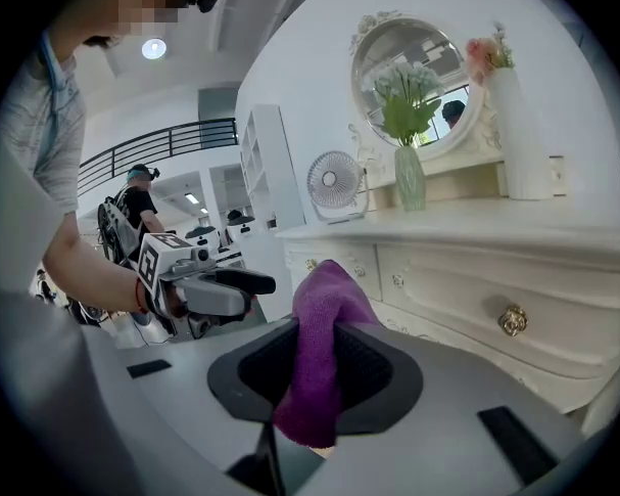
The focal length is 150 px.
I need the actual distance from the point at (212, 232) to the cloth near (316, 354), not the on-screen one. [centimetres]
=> 271.4 centimetres
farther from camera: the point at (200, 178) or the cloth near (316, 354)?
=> the point at (200, 178)
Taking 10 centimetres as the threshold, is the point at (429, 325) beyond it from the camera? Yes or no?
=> yes
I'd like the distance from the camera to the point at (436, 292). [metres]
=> 0.165 metres
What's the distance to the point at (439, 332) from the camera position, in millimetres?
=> 165 millimetres
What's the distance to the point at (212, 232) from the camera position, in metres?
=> 2.274 metres
